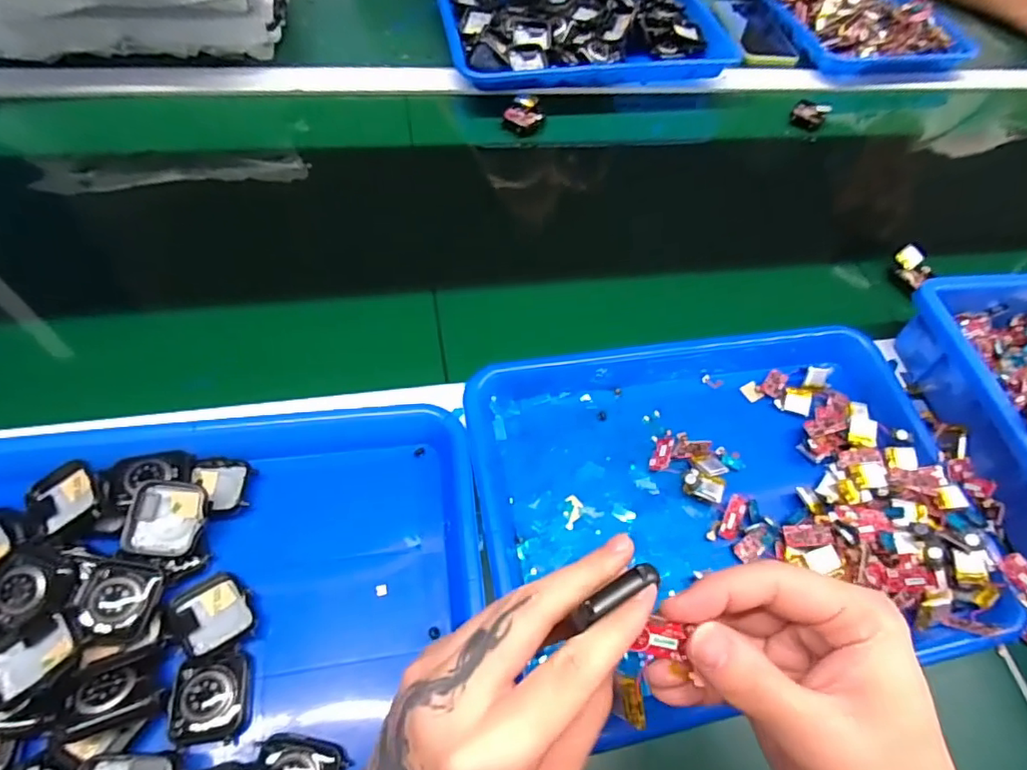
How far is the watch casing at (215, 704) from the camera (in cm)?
29.4
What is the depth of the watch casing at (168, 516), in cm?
32.8
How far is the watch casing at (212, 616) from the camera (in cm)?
31.2
